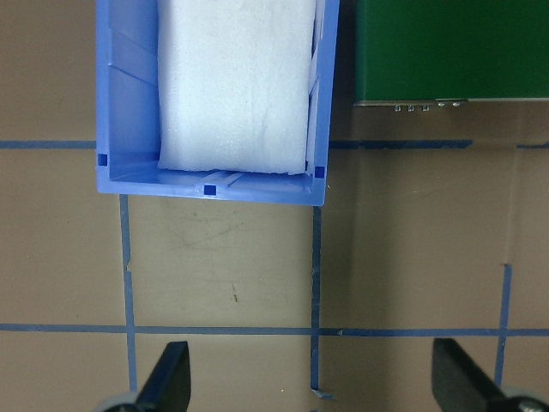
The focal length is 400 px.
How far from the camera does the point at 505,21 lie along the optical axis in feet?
1.268

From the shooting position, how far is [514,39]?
1.274 ft

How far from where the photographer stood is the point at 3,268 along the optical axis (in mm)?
509

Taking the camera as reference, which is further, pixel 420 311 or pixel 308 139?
pixel 420 311

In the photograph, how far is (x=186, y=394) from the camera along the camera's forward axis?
0.142m

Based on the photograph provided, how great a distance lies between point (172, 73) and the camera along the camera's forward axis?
0.435 metres

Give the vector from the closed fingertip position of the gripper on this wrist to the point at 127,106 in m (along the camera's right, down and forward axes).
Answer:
(-0.154, -0.153, 0.216)

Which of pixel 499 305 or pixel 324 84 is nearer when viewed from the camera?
pixel 324 84

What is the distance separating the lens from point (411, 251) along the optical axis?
1.625ft

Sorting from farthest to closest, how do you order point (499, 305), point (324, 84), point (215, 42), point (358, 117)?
point (499, 305), point (358, 117), point (215, 42), point (324, 84)

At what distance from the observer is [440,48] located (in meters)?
0.390

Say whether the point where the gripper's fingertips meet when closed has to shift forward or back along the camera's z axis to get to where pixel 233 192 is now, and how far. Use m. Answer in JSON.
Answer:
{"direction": "forward", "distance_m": 0.186}

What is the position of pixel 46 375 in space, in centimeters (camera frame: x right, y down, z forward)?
(-30.8, 22.5, 53.1)

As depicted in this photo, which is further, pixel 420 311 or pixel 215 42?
pixel 420 311

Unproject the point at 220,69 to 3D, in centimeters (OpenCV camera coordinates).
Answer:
(-6.1, -15.1, 43.4)

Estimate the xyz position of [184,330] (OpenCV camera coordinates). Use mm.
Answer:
(-120, 160, 517)

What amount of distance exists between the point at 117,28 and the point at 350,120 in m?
0.264

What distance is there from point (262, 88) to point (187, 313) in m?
0.295

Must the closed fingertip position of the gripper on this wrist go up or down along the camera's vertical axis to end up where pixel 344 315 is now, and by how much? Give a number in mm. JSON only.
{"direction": "down", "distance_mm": 81}

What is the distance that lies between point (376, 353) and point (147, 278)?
1.019 feet

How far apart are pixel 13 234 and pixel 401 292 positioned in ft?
1.628

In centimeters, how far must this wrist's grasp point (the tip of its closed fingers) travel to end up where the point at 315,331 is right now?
36.9

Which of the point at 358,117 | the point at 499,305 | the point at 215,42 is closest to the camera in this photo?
the point at 215,42

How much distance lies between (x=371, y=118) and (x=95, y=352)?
1.520ft

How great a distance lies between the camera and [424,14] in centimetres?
38.7

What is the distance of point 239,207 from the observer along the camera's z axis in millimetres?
491

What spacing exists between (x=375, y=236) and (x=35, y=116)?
1.439ft
